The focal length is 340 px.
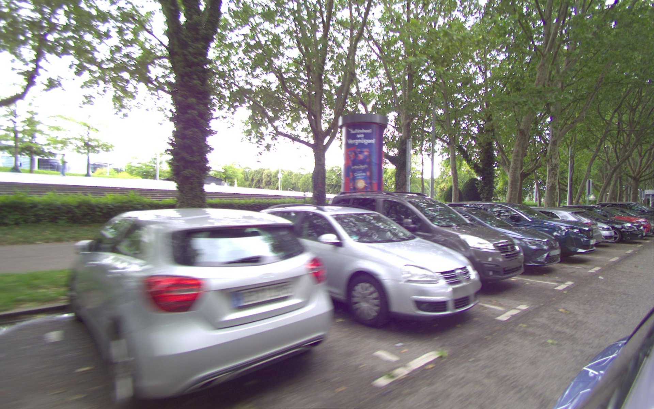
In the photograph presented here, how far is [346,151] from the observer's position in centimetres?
1084

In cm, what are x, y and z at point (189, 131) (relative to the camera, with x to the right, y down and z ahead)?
(-516, -259, 1311)

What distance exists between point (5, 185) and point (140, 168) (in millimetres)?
59116

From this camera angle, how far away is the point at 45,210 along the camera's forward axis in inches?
460

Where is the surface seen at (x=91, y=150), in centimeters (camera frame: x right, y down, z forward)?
(-2493, -520, 3653)

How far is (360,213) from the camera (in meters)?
5.45

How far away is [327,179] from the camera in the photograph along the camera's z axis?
18.2 m

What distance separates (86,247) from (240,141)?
21017mm

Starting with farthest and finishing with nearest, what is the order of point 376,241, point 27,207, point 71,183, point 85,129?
point 85,129
point 71,183
point 27,207
point 376,241

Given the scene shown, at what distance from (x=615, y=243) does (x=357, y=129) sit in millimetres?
11212

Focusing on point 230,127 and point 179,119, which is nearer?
point 179,119

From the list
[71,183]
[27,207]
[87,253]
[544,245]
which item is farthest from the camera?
[71,183]

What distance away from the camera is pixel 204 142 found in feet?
45.1

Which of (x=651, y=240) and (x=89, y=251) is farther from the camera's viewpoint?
(x=651, y=240)

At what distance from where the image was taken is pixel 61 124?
3324 cm

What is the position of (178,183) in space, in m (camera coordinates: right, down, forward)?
(-5.77, -0.66, 13.52)

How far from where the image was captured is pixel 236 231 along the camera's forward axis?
2745 mm

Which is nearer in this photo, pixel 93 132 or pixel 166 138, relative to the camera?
pixel 166 138

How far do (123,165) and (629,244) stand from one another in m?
87.6

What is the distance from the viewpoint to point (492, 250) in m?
5.63

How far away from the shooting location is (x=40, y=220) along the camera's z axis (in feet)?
38.5

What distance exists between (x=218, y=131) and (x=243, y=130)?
34.2 ft

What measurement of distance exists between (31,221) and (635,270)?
17156 millimetres
